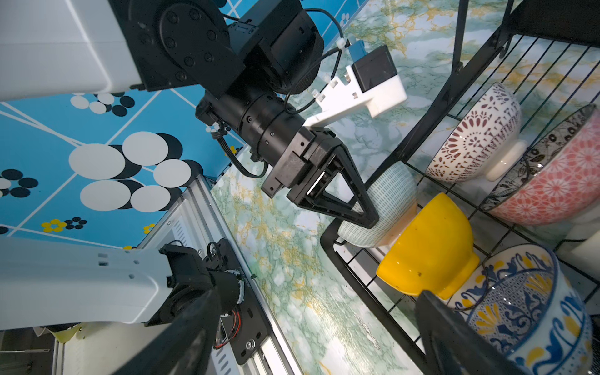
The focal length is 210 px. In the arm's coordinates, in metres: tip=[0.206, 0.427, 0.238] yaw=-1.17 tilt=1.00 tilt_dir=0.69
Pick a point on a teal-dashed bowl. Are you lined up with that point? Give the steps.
Teal-dashed bowl: pixel (383, 197)
Where the gripper would land, going straight down: (378, 301)
Offset right in the picture ~ 0.029 m
Offset up in the picture ~ 0.090 m
Picture right, in the arm's axes = (cos(yaw), sin(yaw)) = (cos(-1.17), sin(-1.17)) = (0.390, -0.921)
Picture up, in the arm's axes = (-sin(yaw), cos(yaw)) = (0.921, 0.390)
Move = offset right * picture right + offset up * picture up = 0.029 * (0.390, -0.921) + 0.090 * (0.921, 0.390) = (0.094, 0.008) m
Goal = tip + move = (0.206, 0.427) + (0.094, 0.008) = (0.300, 0.435) m
Length of the move = sqrt(0.094**2 + 0.008**2) = 0.094 m
Lined up (within 0.02 m)? 0.094 >= 0.02, so no
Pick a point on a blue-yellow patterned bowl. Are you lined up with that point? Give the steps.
Blue-yellow patterned bowl: pixel (519, 308)
Where the gripper would land, going straight down: (378, 301)
Offset right in the picture ~ 0.130 m
Offset up in the picture ~ -0.005 m
Picture right, in the arm's axes = (cos(yaw), sin(yaw)) = (cos(-1.17), sin(-1.17)) = (0.390, -0.921)
Picture up, in the arm's axes = (-sin(yaw), cos(yaw)) = (0.921, 0.390)
Move = offset right * picture right + offset up * picture up = 0.130 * (0.390, -0.921) + (-0.005) * (0.921, 0.390) = (0.046, -0.122) m
Goal = tip + move = (0.206, 0.427) + (0.046, -0.122) = (0.252, 0.305) m
Length of the move = sqrt(0.046**2 + (-0.122)**2) = 0.130 m
Lined up (within 0.02 m)? 0.130 >= 0.02, so no
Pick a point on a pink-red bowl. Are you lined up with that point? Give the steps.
Pink-red bowl: pixel (558, 185)
Where the gripper would land, going straight down: (378, 301)
Offset right in the picture ~ 0.161 m
Offset up in the picture ~ 0.077 m
Picture right, in the arm's axes = (cos(yaw), sin(yaw)) = (cos(-1.17), sin(-1.17)) = (0.390, -0.921)
Picture up, in the arm's axes = (-sin(yaw), cos(yaw)) = (0.921, 0.390)
Move = offset right * picture right + offset up * picture up = 0.161 * (0.390, -0.921) + 0.077 * (0.921, 0.390) = (0.134, -0.118) m
Goal = tip + move = (0.206, 0.427) + (0.134, -0.118) = (0.340, 0.309) m
Length of the move = sqrt(0.134**2 + (-0.118)**2) = 0.179 m
Lined up (within 0.02 m)? 0.179 >= 0.02, so no
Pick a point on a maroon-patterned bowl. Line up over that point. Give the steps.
Maroon-patterned bowl: pixel (477, 136)
Where the gripper would land, going straight down: (378, 301)
Offset right in the picture ~ 0.122 m
Offset up in the picture ~ 0.132 m
Picture right, in the arm's axes = (cos(yaw), sin(yaw)) = (cos(-1.17), sin(-1.17)) = (0.390, -0.921)
Picture up, in the arm's axes = (-sin(yaw), cos(yaw)) = (0.921, 0.390)
Move = offset right * picture right + offset up * picture up = 0.122 * (0.390, -0.921) + 0.132 * (0.921, 0.390) = (0.169, -0.061) m
Goal = tip + move = (0.206, 0.427) + (0.169, -0.061) = (0.375, 0.366) m
Length of the move = sqrt(0.169**2 + (-0.061)**2) = 0.180 m
Lined up before moving (within 0.02 m)? 0.180 >= 0.02, so no
